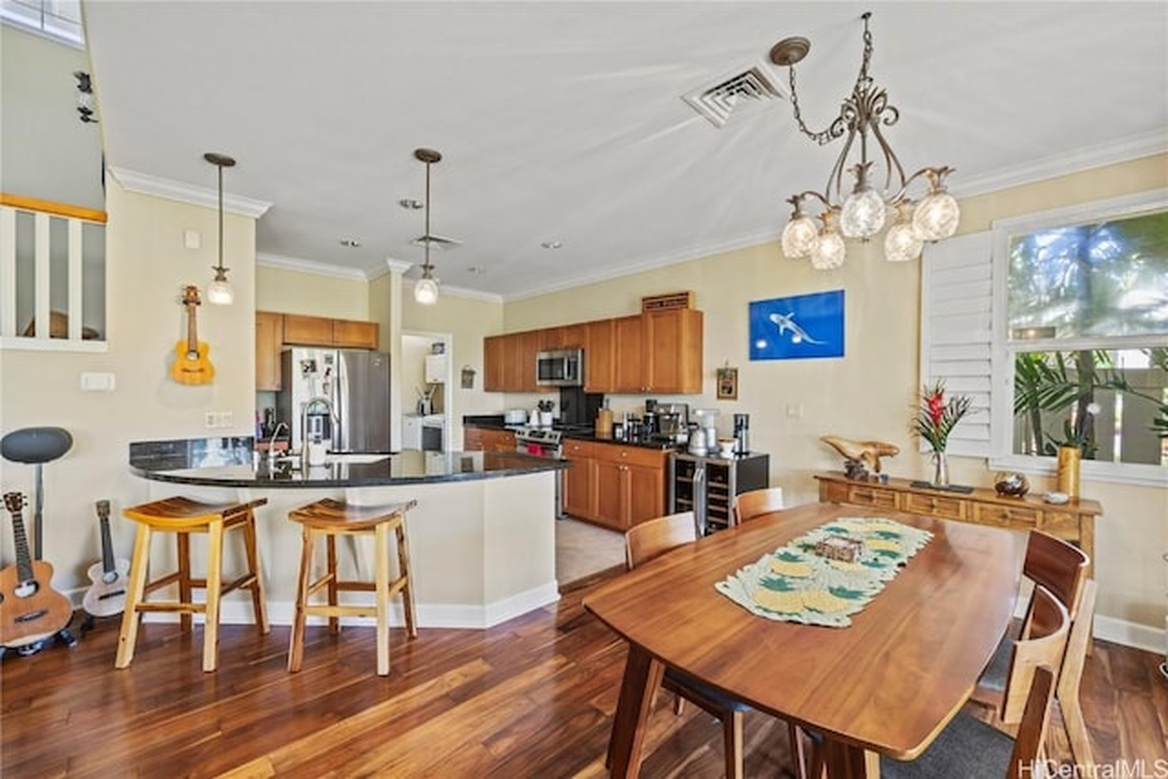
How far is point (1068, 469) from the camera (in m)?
2.607
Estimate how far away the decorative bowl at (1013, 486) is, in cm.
269.1
